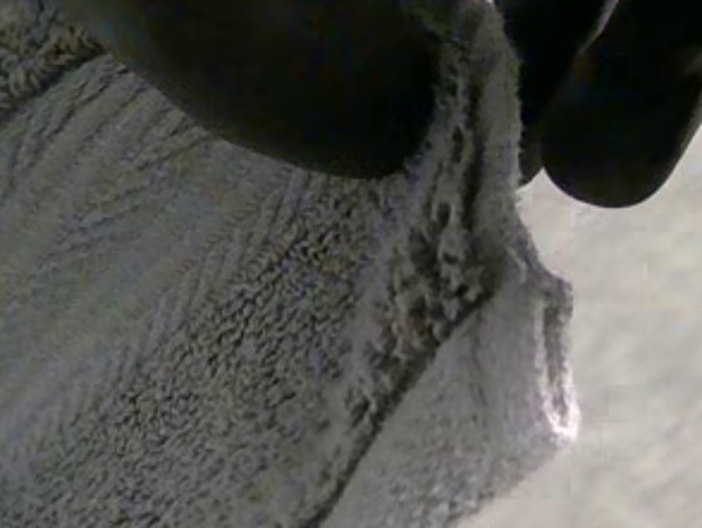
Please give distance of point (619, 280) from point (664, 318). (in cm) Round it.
My estimate is 4 centimeters.

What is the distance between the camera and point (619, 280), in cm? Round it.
Maybe 68 centimeters.

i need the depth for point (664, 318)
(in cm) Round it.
The depth is 67 centimeters.

